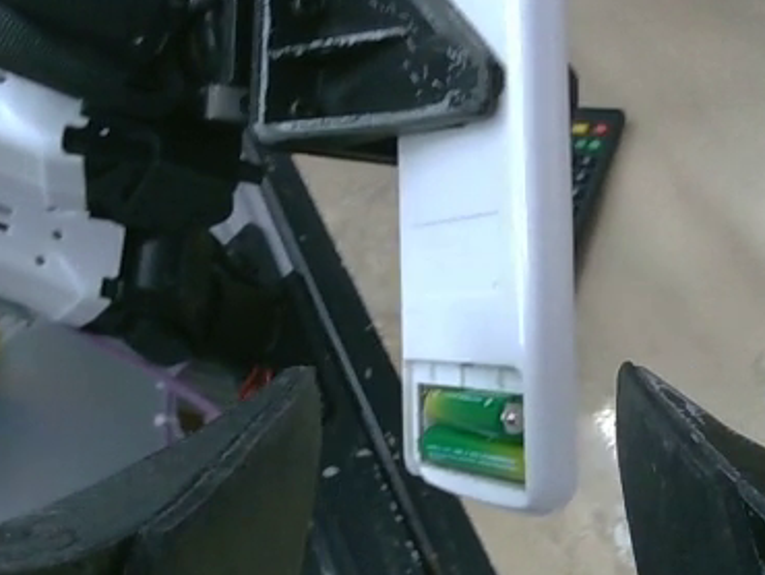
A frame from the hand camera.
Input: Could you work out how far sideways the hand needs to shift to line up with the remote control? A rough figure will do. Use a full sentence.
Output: Lining my fingers up with the remote control takes a sideways move of 75 mm right.
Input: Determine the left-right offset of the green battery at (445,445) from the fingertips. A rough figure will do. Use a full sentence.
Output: Seen from the wrist camera, the green battery at (445,445) is offset from the fingertips by 5 mm left.
